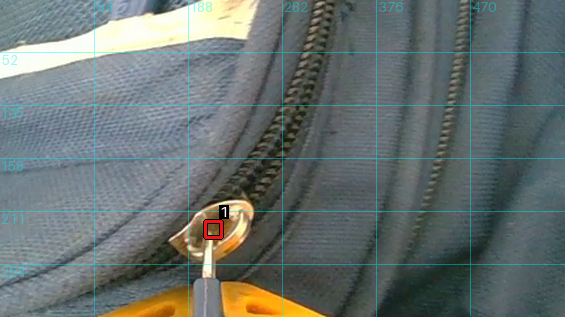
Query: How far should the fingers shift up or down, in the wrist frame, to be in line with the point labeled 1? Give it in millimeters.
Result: 20 up
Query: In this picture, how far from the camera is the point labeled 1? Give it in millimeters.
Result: 83
